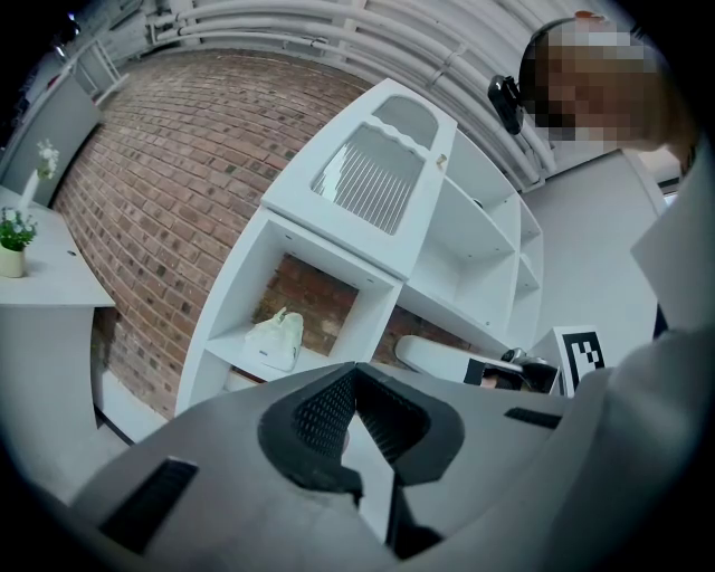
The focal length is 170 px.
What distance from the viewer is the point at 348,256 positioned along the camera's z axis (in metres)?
0.29

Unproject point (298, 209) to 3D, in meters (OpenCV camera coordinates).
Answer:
(-0.097, -0.124, 0.261)

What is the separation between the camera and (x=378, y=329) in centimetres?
29.8

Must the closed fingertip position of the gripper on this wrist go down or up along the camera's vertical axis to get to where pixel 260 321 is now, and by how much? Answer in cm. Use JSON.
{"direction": "down", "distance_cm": 7.5}

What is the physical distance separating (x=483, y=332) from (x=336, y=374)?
49.3 centimetres

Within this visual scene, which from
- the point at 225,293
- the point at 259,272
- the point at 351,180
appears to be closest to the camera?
the point at 225,293

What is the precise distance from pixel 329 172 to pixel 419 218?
202 mm

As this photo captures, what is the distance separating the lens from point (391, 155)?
1.091ft

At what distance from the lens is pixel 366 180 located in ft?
1.01

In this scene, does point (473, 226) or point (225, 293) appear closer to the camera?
point (225, 293)

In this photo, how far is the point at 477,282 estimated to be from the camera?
0.58 m

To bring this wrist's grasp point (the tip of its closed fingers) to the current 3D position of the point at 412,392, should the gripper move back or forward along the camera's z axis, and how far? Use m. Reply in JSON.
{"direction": "back", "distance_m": 0.043}

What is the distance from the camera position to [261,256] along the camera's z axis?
31.4 cm

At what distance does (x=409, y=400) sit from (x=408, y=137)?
513 mm

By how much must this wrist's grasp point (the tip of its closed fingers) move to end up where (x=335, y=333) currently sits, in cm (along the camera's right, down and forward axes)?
(-8.5, 12.8, 48.2)

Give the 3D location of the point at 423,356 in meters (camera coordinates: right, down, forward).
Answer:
(0.053, 0.059, 0.123)

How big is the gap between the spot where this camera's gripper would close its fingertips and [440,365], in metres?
0.06

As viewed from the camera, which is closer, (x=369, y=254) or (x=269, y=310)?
(x=369, y=254)

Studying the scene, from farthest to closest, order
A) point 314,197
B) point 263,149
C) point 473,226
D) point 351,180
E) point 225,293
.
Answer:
point 263,149
point 473,226
point 351,180
point 314,197
point 225,293

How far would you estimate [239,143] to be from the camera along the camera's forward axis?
511 millimetres

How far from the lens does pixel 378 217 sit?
0.31 m

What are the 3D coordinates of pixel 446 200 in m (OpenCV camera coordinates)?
(0.271, -0.252, 0.449)

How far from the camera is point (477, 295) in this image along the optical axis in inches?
22.07

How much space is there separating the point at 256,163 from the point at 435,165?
25.85 inches

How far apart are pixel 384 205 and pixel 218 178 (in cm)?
67.9

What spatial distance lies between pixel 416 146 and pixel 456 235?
1.175ft
